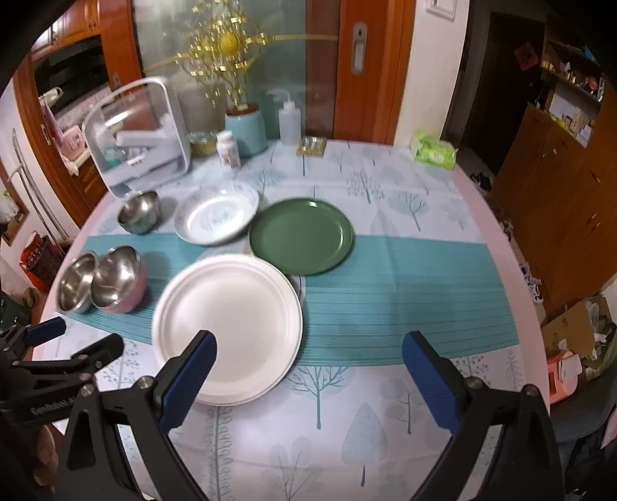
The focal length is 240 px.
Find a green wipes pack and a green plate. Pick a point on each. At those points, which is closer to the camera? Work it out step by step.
Green wipes pack: pixel (433, 150), depth: about 56.3 cm
Green plate: pixel (301, 236), depth: about 40.9 cm
Compare the depths: 40.9 < 56.3
Closer: green plate
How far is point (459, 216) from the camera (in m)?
0.460
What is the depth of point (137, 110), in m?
0.383
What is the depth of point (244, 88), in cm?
52.9
